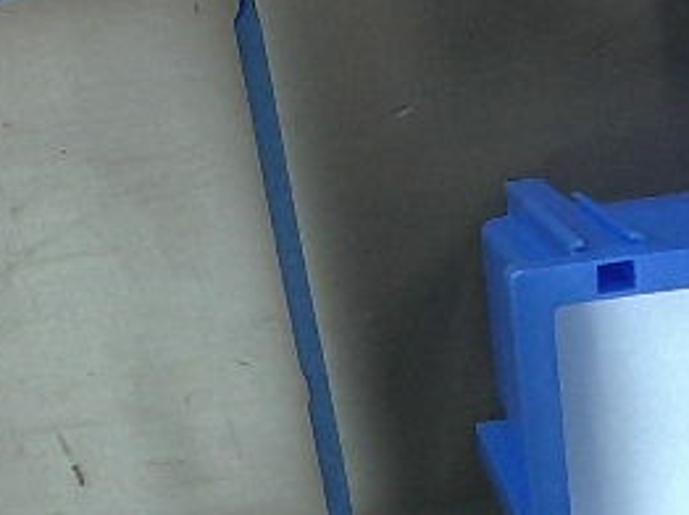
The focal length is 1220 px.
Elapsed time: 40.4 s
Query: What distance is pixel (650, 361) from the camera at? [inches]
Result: 18in
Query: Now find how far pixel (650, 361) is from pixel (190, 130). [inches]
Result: 8in
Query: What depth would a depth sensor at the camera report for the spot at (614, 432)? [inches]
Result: 19in
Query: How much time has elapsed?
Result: The elapsed time is 40.4 seconds.
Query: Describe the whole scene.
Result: A scuffed, greyish surface is crossed by a slanting strip of blue tape. At the right is part of a blue plastic object with a pale panel on its front, and the surface around it is in shadow.
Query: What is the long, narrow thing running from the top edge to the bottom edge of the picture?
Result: A strip of blue tape
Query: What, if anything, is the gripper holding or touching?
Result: Nothing that can be seen
